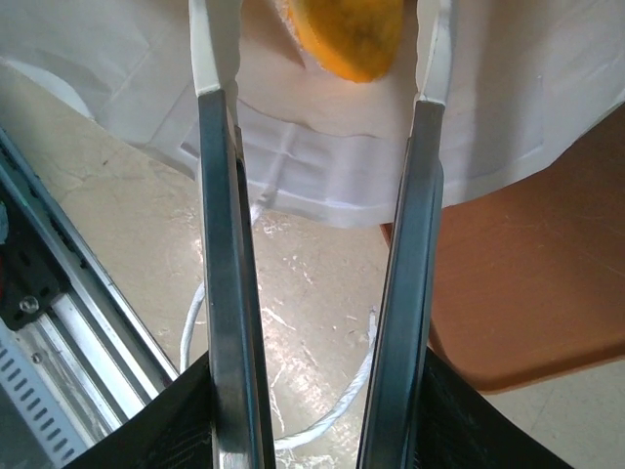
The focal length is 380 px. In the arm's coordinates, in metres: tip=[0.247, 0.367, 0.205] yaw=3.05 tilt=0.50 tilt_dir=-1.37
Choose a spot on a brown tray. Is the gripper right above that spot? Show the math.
Brown tray: pixel (527, 283)
Where the gripper would land: (360, 273)
Gap right in the image ≈ 0.116 m
Gap up in the image ≈ -0.006 m
Image right, in the arm's axes = (cos(yaw), sin(yaw)) = (cos(3.05), sin(3.05)) = (-0.996, 0.091)
Image up, in the arm's axes = (-sin(yaw), cos(yaw)) = (-0.091, -0.996)
Move = gap right × image right + gap up × image up = 0.116 × (-0.996, 0.091) + (-0.006) × (-0.091, -0.996) = (-0.115, 0.017) m
Target = tip + move = (0.247, 0.367) + (-0.115, 0.017) = (0.132, 0.384) m
Distance to move = √((-0.115)² + 0.017²) = 0.116 m
Lined up (within 0.02 m)? 0.116 ≥ 0.02, so no
